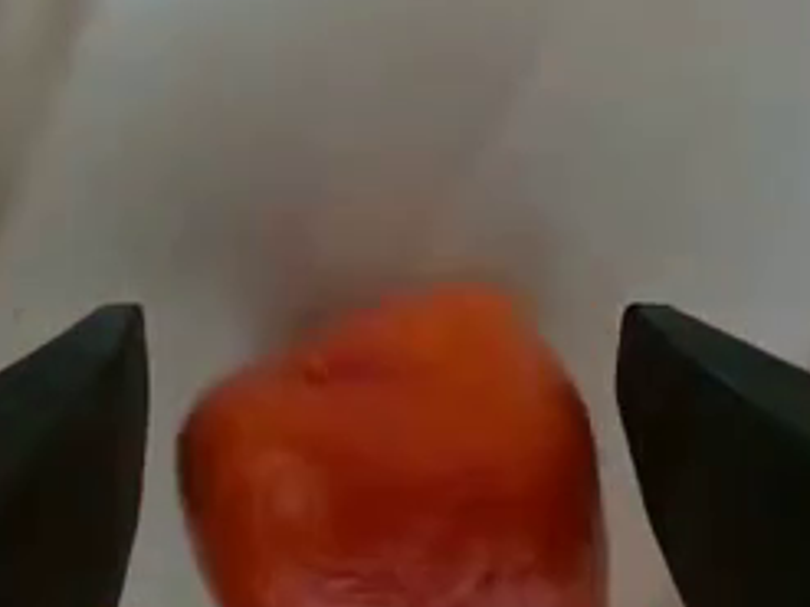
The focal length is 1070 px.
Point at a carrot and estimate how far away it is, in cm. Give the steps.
Pixel: (388, 454)
Edges: (195, 544), (597, 514)
Size in the image = √((597 − 195)² + (544 − 514)²) = 403 px
Physical size ≈ 3.8 cm
Depth = focal length × physical size ÷ size in the image = 1070 × 3.8 ÷ 403 = 10.1 cm
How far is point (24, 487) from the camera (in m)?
0.07
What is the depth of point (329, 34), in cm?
11.2
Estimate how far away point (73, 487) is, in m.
0.08
